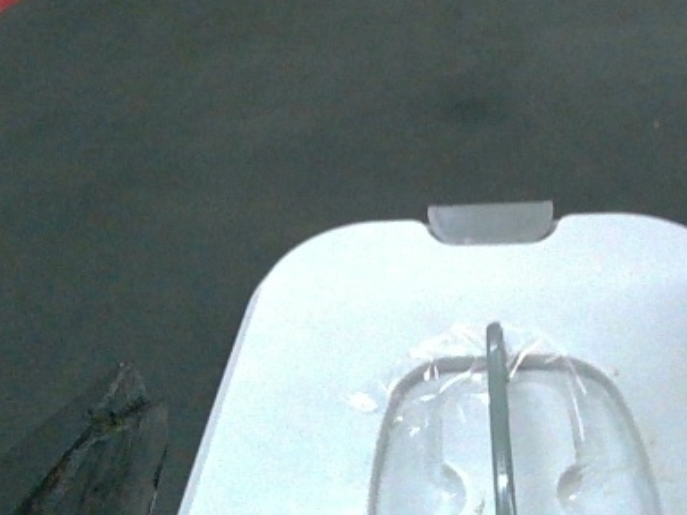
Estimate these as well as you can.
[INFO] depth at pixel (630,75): 53.5 cm
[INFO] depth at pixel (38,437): 8.4 cm
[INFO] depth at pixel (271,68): 62.6 cm
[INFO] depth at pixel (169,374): 34.6 cm
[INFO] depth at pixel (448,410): 28.6 cm
